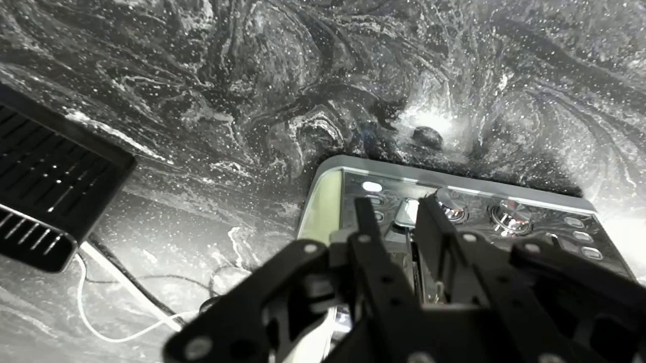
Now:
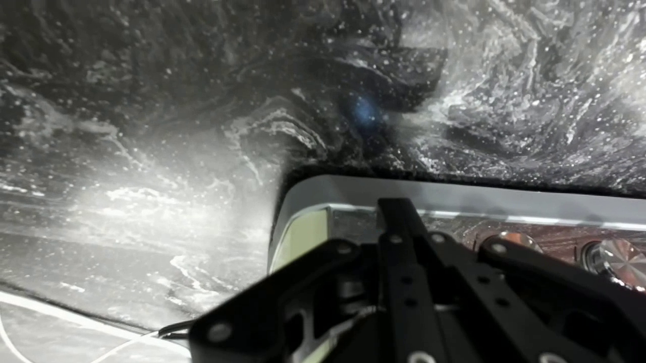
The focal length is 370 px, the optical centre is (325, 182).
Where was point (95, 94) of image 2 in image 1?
[230, 97]
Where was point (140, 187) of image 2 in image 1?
[231, 162]
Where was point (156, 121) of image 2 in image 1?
[255, 115]
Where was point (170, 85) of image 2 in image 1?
[268, 95]
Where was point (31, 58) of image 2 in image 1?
[208, 76]
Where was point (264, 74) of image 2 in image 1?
[315, 91]
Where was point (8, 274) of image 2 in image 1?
[112, 237]
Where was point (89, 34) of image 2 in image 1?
[240, 66]
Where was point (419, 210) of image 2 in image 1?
[395, 180]
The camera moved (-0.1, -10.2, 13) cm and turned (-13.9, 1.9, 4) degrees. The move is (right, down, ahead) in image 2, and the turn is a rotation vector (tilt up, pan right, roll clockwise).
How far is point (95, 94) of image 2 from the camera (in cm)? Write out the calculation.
In image 1: (230, 97)
Lens distortion: small
With the camera's turn undone = (230, 97) rotated by (13.9, -1.9, -4) degrees = (198, 2)
Parallax in x = 198 - 95 = 103 px
Pixels from centre = 198 - 325 = -127 px
Depth = (focal length × move right - pixels from centre × move ahead) / parallax = (370 × (-0.1) - (-127) × 13) / 103 = (-37 - (-1651)) / 103 = 1614 / 103 = 15.7 cm
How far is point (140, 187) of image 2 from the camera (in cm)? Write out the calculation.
In image 1: (231, 162)
Lens distortion: small
With the camera's turn undone = (231, 162) rotated by (13.9, -1.9, -4) degrees = (209, 76)
Parallax in y = 76 - 187 = -111 px
Pixels from centre = 76 - 182 = -106 px
Depth = (focal length × move down - pixels from centre × move ahead) / parallax = (370 × (-10.2) - (-106) × 13) / (-111) = (-3774 - (-1378)) / (-111) = -2396 / (-111) = 21.6 cm
